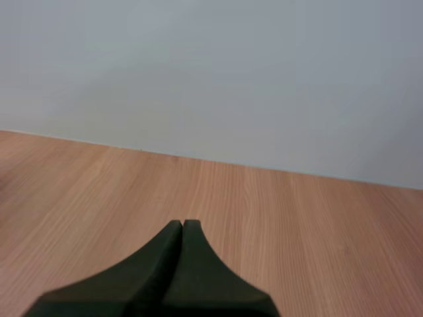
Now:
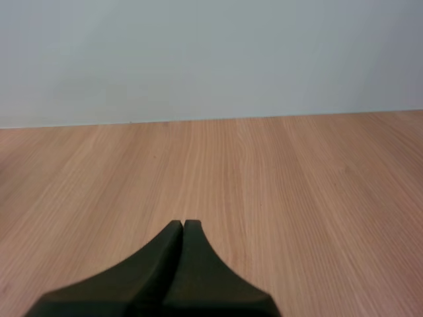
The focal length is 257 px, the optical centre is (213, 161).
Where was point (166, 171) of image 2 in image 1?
[169, 215]
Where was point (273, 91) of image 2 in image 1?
[287, 148]
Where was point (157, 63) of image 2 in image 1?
[179, 102]
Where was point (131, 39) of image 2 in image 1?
[158, 76]
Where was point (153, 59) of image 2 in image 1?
[175, 97]
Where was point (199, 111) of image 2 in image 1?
[210, 152]
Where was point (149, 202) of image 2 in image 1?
hidden
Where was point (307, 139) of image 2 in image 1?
[311, 204]
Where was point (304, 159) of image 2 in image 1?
[305, 227]
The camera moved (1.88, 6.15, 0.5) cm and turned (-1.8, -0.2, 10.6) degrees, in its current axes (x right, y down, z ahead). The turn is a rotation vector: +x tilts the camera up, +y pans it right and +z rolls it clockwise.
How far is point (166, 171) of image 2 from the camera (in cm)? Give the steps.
Same point in image 1: (169, 215)
Lens distortion: small
Corrected for the turn = (169, 215) rotated by (1.8, 0.2, -10.6) degrees = (180, 214)
Disparity in y = 214 - 171 = 43 px
Pixels from centre = 214 - 161 = 53 px
Depth = (focal length * move down - pixels from centre * move ahead) / disparity = (257 * 6.15 - 53 * 0.5) / 43 = (1580.55 - 26.5) / 43 = 1554.05 / 43 = 36.1 cm
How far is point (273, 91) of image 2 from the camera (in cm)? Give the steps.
Same point in image 1: (287, 148)
Lens distortion: small
Corrected for the turn = (287, 148) rotated by (1.8, 0.2, -10.6) degrees = (284, 126)
Disparity in y = 126 - 91 = 35 px
Pixels from centre = 126 - 161 = -35 px
Depth = (focal length * move down - pixels from centre * move ahead) / disparity = (257 * 6.15 - (-35) * 0.5) / 35 = (1580.55 - (-17.5)) / 35 = 1598.05 / 35 = 45.7 cm
